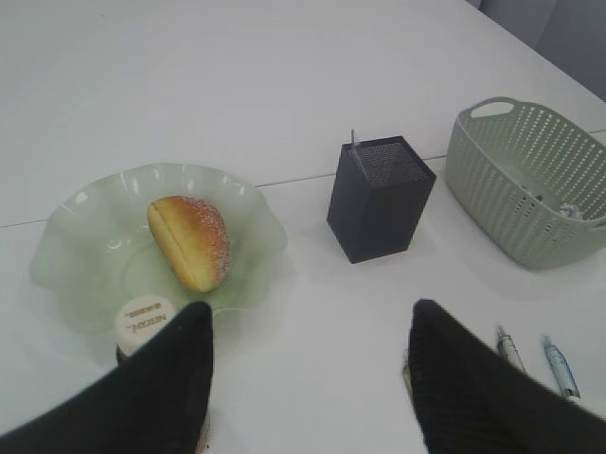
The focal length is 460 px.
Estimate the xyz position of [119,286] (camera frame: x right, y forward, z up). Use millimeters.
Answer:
(-176, 446, -72)

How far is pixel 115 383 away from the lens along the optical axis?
8.0 centimetres

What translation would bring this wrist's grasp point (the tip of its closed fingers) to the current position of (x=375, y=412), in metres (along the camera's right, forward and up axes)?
(0.057, 0.268, -0.136)

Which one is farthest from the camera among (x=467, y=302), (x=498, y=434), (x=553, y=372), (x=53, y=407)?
(x=467, y=302)

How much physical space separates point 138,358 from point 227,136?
0.573 meters

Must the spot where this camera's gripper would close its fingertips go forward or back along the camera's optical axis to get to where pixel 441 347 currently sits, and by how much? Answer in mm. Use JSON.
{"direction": "back", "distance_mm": 25}

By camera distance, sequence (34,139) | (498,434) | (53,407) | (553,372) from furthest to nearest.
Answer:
(34,139)
(553,372)
(53,407)
(498,434)

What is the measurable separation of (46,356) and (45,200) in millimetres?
197

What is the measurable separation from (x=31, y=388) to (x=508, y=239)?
18.75 inches

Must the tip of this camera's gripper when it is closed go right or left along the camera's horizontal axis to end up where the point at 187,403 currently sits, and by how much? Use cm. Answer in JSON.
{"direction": "left", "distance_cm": 2.7}

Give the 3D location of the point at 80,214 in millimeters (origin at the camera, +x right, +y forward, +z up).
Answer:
(-215, 452, -4)

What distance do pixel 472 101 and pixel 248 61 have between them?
0.383 m

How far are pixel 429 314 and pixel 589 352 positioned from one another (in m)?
0.439

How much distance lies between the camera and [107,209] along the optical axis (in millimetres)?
473

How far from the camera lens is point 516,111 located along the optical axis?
61.3cm

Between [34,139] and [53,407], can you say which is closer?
[53,407]

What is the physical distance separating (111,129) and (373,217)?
38.5 cm

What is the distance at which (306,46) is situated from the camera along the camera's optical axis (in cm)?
86.3

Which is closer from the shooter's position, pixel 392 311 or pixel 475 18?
pixel 392 311

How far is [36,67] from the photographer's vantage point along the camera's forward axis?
71.3 cm

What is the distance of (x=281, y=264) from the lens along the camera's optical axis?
1.611 ft

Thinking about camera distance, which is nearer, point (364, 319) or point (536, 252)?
point (364, 319)

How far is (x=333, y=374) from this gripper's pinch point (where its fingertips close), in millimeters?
310

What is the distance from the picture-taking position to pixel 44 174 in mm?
551

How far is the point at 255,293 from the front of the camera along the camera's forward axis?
0.411 m

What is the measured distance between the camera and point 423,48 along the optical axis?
35.81 inches

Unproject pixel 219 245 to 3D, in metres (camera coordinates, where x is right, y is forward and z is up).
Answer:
(-0.079, 0.433, -0.032)
